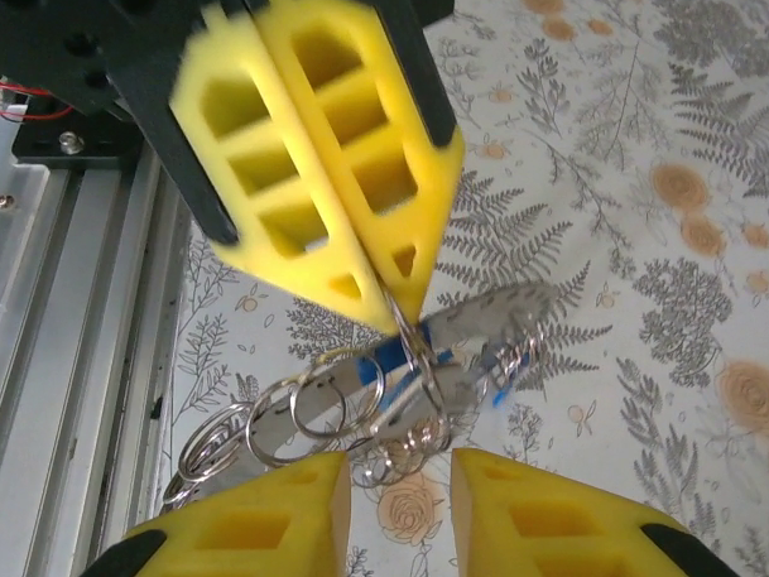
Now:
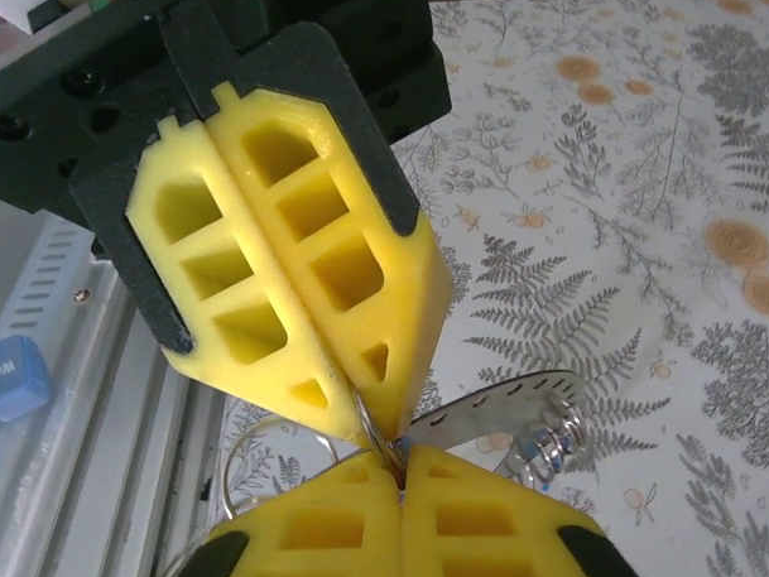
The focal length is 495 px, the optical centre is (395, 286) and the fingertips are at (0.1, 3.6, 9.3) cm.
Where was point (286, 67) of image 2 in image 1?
out of view
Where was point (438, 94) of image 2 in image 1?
out of view
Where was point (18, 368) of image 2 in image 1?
out of view
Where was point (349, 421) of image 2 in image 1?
[379, 311]
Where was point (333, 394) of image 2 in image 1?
[367, 288]
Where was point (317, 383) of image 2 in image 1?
[353, 277]
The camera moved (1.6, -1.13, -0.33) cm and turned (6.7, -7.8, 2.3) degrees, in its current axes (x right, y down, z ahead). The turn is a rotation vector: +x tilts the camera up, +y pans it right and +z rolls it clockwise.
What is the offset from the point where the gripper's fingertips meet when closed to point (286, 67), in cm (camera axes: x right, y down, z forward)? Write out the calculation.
In image 1: out of view, so can't triangulate
Depth: about 8.3 cm
Right of the camera = (x - centre x) * depth / focal length = (286 - 395) * 8.3 / 495 = -1.8 cm
Down from the camera = (y - centre y) * depth / focal length = (67 - 286) * 8.3 / 495 = -3.7 cm
Offset = (right, down, depth) - fingertips = (-1.8, -3.7, 8.3) - (0.1, 3.6, 9.3) = (-1.9, -7.3, -1.0) cm
Between the fingers? no
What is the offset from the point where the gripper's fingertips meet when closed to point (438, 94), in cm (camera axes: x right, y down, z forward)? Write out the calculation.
In image 1: out of view, so can't triangulate
Depth: about 13.3 cm
Right of the camera = (x - centre x) * depth / focal length = (438 - 395) * 13.3 / 495 = 1.2 cm
Down from the camera = (y - centre y) * depth / focal length = (94 - 286) * 13.3 / 495 = -5.2 cm
Offset = (right, down, depth) - fingertips = (1.2, -5.2, 13.3) - (0.1, 3.6, 9.3) = (1.1, -8.8, 4.0) cm
Between the fingers? no
